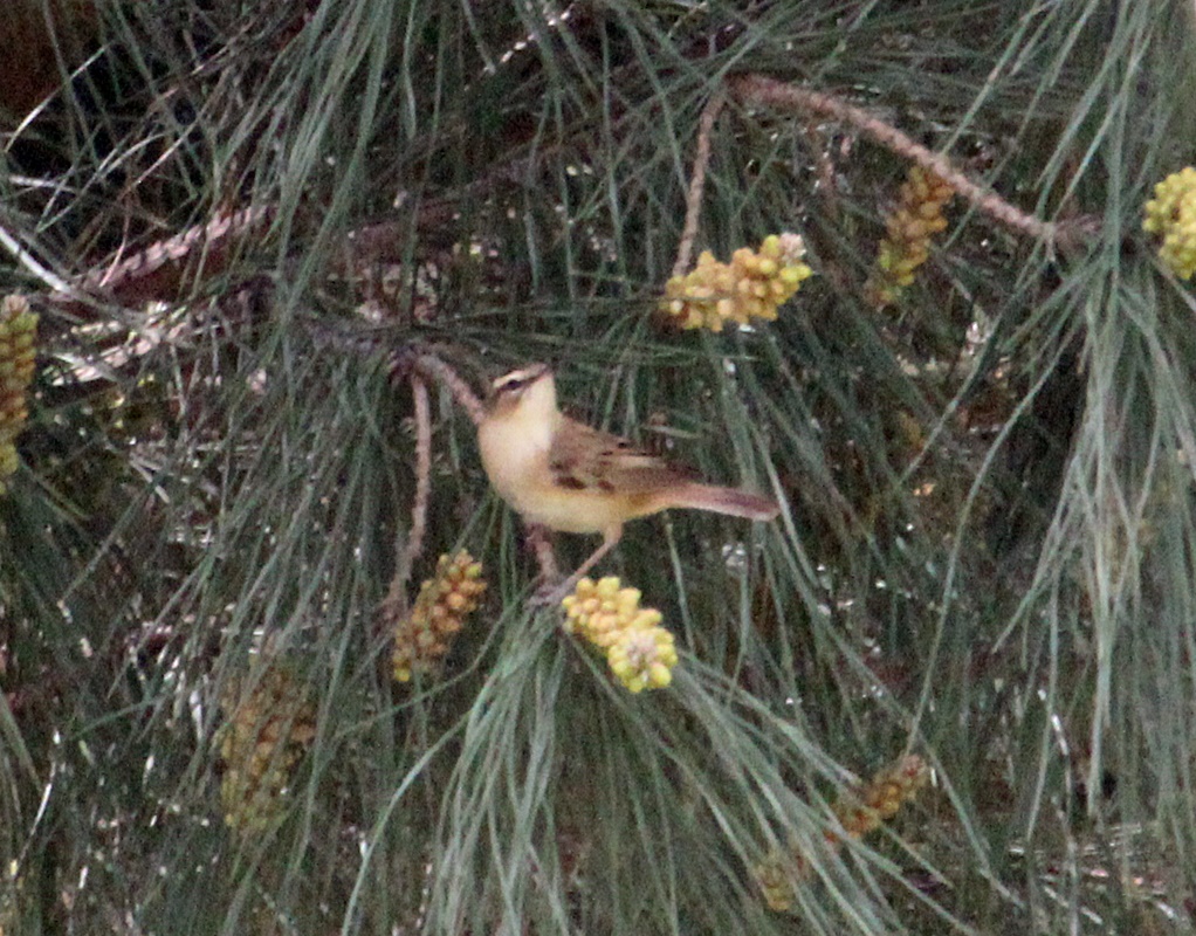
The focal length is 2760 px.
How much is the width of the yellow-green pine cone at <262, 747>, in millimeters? 30 millimetres.
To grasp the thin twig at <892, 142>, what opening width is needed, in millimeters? 7 millimetres.
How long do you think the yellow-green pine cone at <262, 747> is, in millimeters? 61 millimetres.
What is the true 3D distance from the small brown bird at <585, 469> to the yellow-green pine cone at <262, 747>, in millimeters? 163 millimetres.
